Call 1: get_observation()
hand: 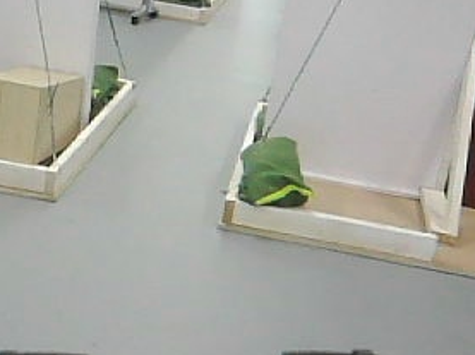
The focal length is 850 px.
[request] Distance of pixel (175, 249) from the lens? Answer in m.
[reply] Looks like 2.38 meters.
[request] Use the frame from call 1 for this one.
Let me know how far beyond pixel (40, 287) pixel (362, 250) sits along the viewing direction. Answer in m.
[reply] It's 0.51 meters deeper.
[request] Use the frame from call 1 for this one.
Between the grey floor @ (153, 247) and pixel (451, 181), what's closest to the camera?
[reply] That's the grey floor @ (153, 247).
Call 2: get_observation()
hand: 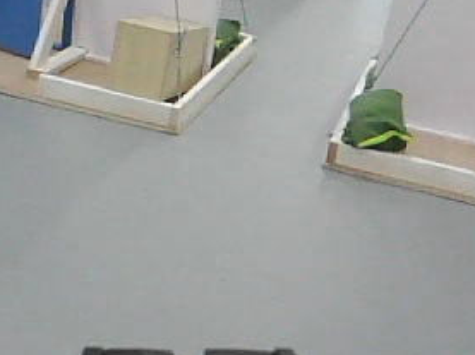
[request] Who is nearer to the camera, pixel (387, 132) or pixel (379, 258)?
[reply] Pretty sure it's pixel (379, 258).
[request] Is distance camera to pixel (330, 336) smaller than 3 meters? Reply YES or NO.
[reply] YES
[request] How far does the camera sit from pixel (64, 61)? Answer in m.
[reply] The camera is 3.31 meters from pixel (64, 61).
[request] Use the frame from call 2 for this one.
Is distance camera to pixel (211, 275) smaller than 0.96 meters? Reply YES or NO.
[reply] NO
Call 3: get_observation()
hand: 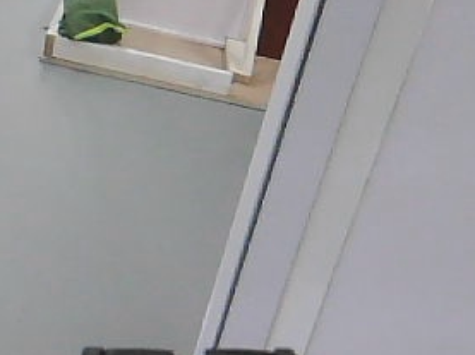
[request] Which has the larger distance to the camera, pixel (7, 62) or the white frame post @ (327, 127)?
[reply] pixel (7, 62)
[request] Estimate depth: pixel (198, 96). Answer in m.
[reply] Roughly 2.83 meters.
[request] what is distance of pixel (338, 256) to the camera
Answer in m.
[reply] Depth: 0.58 meters.
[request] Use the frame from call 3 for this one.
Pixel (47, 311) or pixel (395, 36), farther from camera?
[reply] Pixel (47, 311) is further.
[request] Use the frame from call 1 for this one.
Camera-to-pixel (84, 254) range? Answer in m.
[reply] Somewhere near 2.27 meters.
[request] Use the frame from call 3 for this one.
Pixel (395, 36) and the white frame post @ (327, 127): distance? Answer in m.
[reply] It's about 0.07 meters.
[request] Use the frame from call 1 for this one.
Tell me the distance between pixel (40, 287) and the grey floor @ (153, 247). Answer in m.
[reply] Just about 0.40 meters.
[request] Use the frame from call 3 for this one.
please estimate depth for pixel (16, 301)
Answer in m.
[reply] It's about 1.61 meters away.
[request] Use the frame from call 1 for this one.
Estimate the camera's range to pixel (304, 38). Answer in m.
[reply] It's about 2.94 meters away.
